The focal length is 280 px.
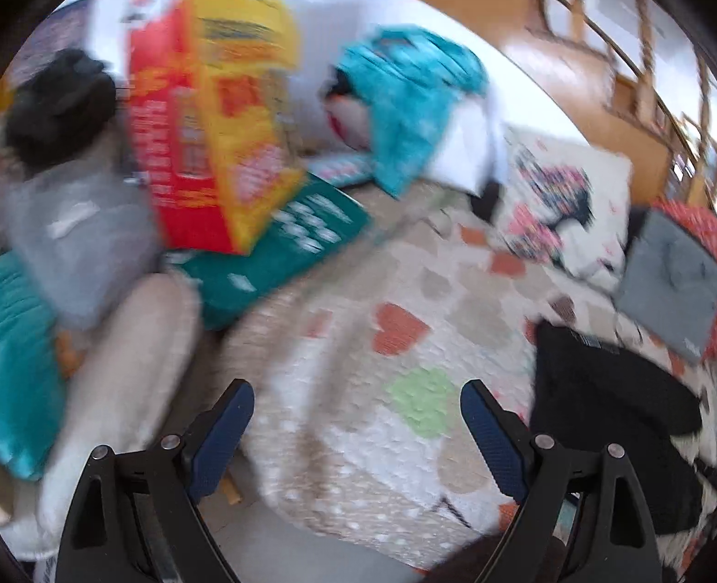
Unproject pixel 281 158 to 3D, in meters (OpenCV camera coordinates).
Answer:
(-0.115, -0.202, 0.385)

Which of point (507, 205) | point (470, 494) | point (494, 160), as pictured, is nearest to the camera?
point (470, 494)

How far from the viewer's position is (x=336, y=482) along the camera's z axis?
269mm

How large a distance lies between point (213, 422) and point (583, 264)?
28.10 inches

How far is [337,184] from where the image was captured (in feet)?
1.882

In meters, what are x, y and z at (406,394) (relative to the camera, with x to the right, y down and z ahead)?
(0.061, 0.127, 0.332)

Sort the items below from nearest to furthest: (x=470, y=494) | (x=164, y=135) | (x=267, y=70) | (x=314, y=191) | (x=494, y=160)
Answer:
(x=164, y=135), (x=470, y=494), (x=267, y=70), (x=314, y=191), (x=494, y=160)

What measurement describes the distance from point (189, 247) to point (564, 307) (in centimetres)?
68.2

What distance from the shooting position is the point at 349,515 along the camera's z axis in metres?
0.253

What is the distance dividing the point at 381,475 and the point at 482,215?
0.681m

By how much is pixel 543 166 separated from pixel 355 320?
574 mm

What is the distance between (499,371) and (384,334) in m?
0.181

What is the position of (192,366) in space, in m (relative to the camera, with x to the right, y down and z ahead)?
(-0.185, 0.082, 0.268)

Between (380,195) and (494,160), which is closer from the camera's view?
(380,195)

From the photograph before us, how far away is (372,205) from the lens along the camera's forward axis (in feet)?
1.899

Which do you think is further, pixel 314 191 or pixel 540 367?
pixel 314 191

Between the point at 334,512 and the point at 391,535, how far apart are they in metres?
0.077

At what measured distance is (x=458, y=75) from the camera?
1.583 feet

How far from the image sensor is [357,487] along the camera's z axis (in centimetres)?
26.4

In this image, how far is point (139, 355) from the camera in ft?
0.743

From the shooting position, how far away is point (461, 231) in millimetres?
624

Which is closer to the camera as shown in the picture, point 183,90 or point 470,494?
point 183,90

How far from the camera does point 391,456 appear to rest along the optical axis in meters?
0.280
